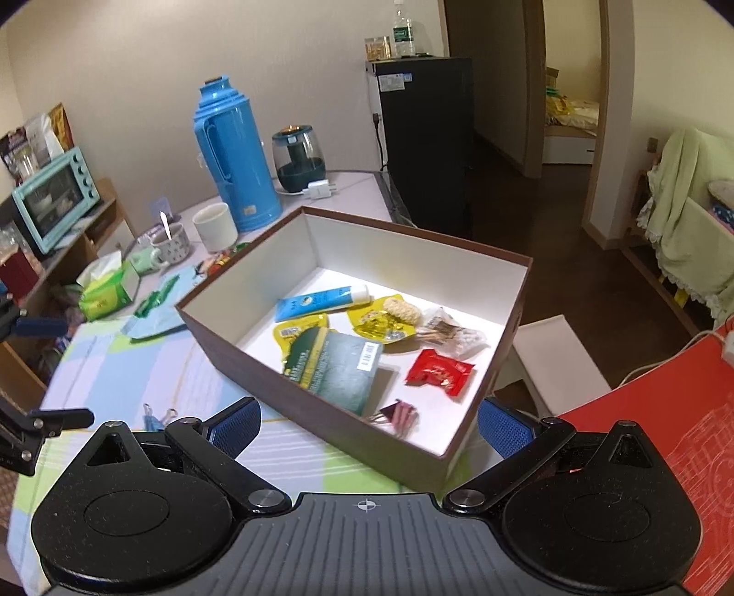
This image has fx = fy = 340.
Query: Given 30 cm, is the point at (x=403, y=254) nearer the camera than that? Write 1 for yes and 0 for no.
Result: 0
